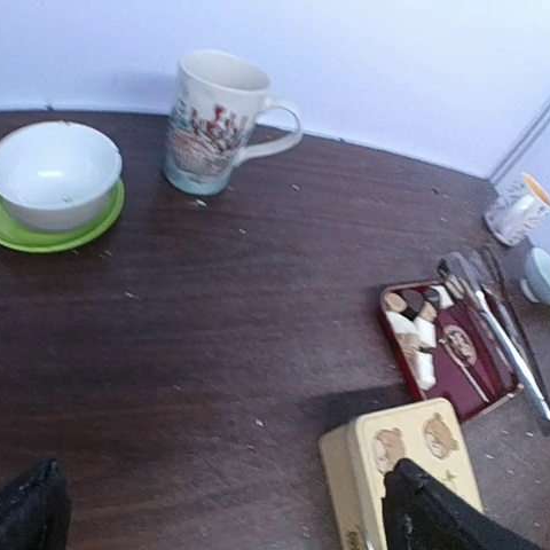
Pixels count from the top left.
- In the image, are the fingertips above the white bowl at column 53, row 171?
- nope
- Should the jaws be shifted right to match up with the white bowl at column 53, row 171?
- nope
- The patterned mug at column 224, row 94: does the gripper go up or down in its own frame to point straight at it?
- up
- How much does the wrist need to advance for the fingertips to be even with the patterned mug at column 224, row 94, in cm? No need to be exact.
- 28 centimeters
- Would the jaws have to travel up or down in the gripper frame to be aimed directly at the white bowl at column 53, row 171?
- up
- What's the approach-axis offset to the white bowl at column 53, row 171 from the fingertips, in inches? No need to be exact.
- 12 inches
